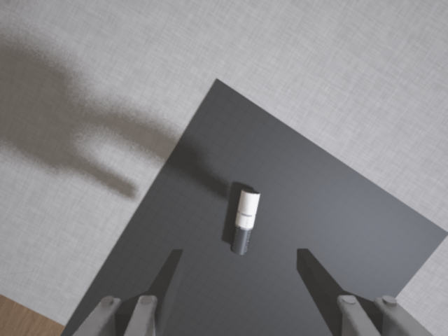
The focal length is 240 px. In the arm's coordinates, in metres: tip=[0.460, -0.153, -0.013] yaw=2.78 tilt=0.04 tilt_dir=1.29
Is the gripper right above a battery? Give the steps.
Battery: pixel (244, 221)
Going straight down, the gripper lands at: (236, 228)
Error right in the picture ~ 0.006 m
Error up in the picture ~ 0.007 m
Picture right, in the arm's axes = (cos(yaw), sin(yaw)) = (cos(2.78), sin(2.78)) = (-0.935, 0.354)
Picture up, in the arm's axes = (-sin(yaw), cos(yaw)) = (-0.354, -0.935)
Move = error right * picture right + error up * picture up = 0.006 * (-0.935, 0.354) + 0.007 * (-0.354, -0.935) = (-0.008, -0.004) m
New position = tip + move = (0.460, -0.153) + (-0.008, -0.004) = (0.452, -0.157) m
Length of the move = sqrt((-0.008)**2 + (-0.004)**2) = 0.009 m
Lined up (within 0.02 m)? 0.009 < 0.02, so yes
